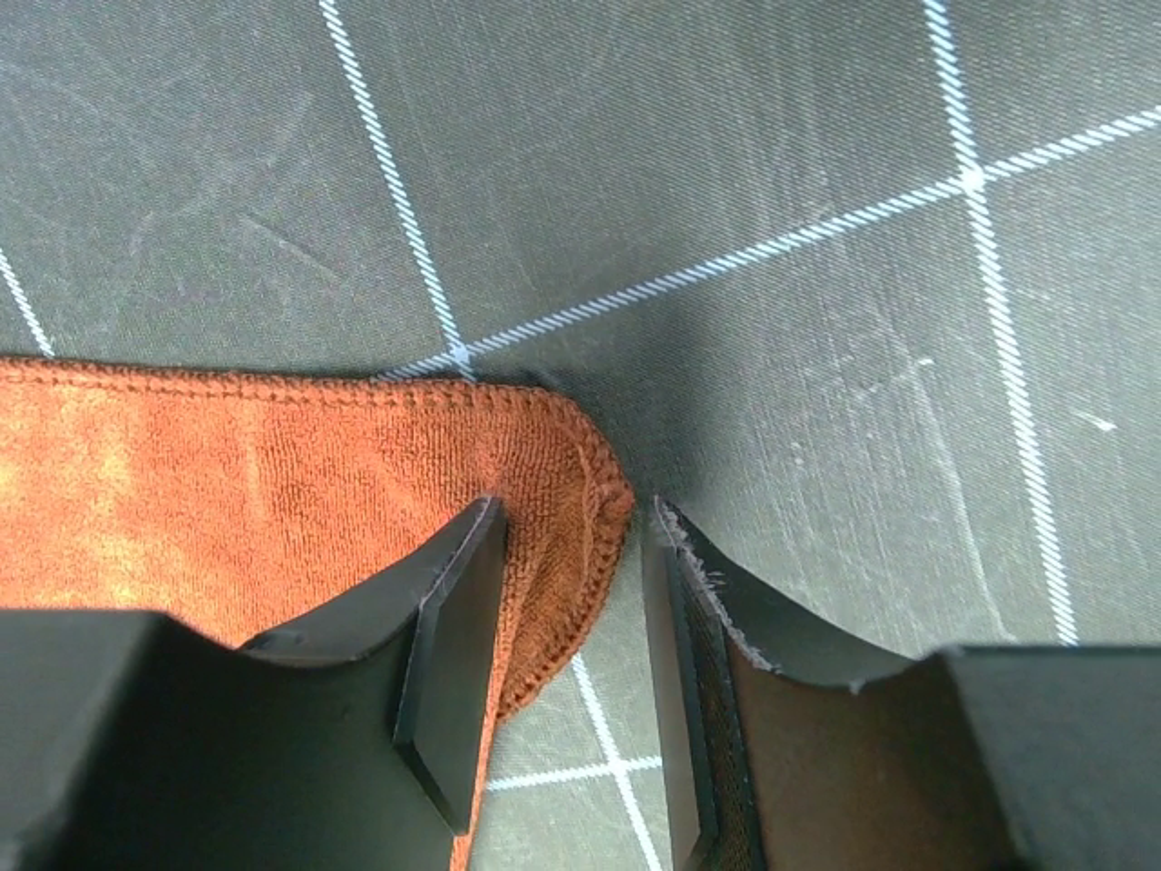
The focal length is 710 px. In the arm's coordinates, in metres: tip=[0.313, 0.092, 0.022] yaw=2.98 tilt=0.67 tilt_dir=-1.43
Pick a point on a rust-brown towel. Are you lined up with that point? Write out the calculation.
Rust-brown towel: at (220, 499)
Spot straight below the gripper: (575, 513)
Gap right in the picture ≈ -0.092 m
Gap up in the picture ≈ -0.006 m
Picture right, in the arm's axes = (cos(yaw), sin(yaw)) = (cos(2.98), sin(2.98)) = (-0.987, 0.161)
Picture up, in the arm's axes = (-sin(yaw), cos(yaw)) = (-0.161, -0.987)
Move = gap right · picture right + gap up · picture up = -0.092 · (-0.987, 0.161) + (-0.006) · (-0.161, -0.987) = (0.092, -0.009) m
Target = tip + move = (0.313, 0.092) + (0.092, -0.009) = (0.405, 0.083) m
Distance to move = √(0.092² + (-0.009)²) = 0.092 m
Lined up (within 0.02 m)? 0.092 ≥ 0.02, so no
